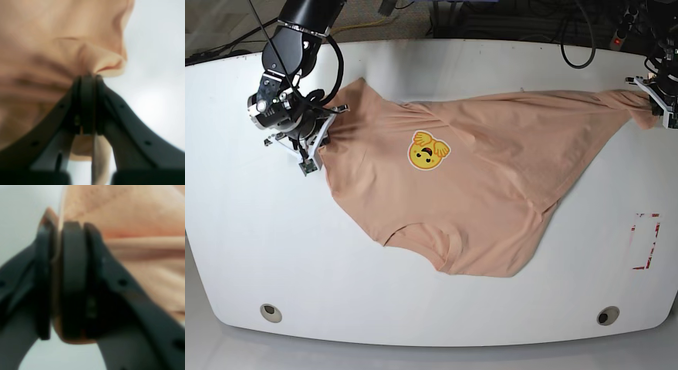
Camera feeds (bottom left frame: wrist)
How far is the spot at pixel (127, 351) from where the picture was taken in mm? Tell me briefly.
Along the camera's viewing axis, the spot at pixel (127, 351) is 79 mm out.

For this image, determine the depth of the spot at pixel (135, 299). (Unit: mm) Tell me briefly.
Looking through the camera, the spot at pixel (135, 299) is about 79 mm away.

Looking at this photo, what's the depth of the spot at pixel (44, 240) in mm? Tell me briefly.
The z-distance from the camera to the spot at pixel (44, 240) is 97 mm.

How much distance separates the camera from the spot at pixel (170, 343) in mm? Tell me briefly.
The spot at pixel (170, 343) lies at roughly 65 mm from the camera.

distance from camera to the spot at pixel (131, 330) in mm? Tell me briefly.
The distance between the lens and the spot at pixel (131, 330) is 76 mm.

